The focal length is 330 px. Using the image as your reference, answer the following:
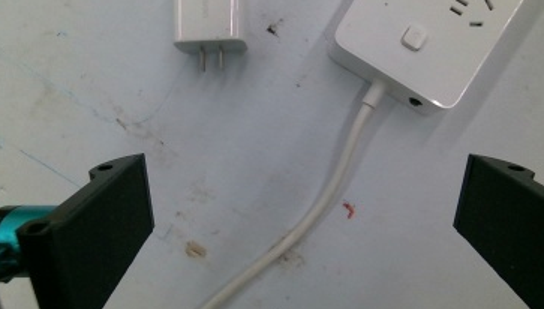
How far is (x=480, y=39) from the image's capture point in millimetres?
192

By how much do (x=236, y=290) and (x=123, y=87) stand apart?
0.17 metres

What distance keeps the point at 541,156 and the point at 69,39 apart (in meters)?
0.34

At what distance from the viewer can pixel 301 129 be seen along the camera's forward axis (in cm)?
22.6

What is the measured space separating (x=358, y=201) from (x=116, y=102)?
0.610 feet

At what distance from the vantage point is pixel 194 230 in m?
0.23

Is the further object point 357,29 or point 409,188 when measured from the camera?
point 409,188

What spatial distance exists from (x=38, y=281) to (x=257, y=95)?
18.4 cm

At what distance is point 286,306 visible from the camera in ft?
0.74

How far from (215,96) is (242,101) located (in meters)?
0.02

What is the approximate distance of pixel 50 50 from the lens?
0.775 feet

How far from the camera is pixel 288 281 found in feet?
0.74

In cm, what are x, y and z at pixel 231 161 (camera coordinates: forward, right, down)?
(22.9, -2.8, 0.5)

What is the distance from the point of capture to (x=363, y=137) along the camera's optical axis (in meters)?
0.22

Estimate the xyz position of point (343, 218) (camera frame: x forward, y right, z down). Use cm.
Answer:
(22.4, 5.0, 4.4)

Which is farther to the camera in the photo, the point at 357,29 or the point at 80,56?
the point at 80,56

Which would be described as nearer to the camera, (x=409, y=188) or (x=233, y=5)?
(x=233, y=5)

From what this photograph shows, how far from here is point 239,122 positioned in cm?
22.8

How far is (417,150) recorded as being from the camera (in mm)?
222

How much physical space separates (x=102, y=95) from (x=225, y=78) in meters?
0.09

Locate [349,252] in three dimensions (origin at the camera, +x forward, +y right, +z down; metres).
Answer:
(0.224, 0.054, 0.068)
